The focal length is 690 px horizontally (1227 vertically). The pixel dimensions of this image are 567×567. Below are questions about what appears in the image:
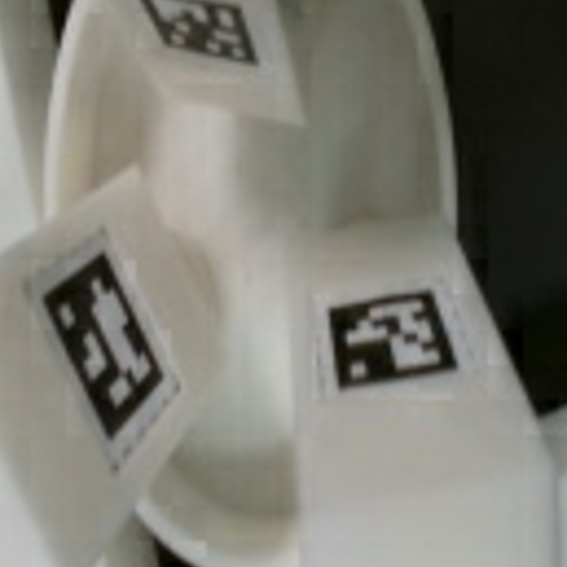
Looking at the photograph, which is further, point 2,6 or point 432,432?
point 2,6

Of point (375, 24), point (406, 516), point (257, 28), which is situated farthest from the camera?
point (375, 24)

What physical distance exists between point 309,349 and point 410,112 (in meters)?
0.069

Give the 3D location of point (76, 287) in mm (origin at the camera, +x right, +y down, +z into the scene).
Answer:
(-42, 1, 143)

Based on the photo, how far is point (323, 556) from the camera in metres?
0.091

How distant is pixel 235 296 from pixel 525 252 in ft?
0.261

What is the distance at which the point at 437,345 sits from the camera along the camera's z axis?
117 mm

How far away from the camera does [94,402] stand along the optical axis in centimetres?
13.5

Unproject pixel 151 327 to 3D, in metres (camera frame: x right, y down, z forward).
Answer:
(-0.029, 0.006, 0.155)

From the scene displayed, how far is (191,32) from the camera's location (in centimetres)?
14.0

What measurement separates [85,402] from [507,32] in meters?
0.120

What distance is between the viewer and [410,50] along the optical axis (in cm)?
16.8

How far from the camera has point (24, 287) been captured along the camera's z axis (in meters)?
0.133

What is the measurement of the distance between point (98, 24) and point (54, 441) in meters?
0.075

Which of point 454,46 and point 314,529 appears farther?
point 454,46

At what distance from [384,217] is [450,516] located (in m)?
0.096

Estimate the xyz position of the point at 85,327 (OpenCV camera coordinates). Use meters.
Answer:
(-0.039, 0.005, 0.141)

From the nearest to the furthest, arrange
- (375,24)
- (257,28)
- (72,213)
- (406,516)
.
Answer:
(406,516)
(257,28)
(72,213)
(375,24)

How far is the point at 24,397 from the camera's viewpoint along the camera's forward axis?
12.3 centimetres

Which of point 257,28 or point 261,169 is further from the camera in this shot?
point 261,169

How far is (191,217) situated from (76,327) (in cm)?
5.8

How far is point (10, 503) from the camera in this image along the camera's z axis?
0.116 m

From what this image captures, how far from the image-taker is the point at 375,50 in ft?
0.592
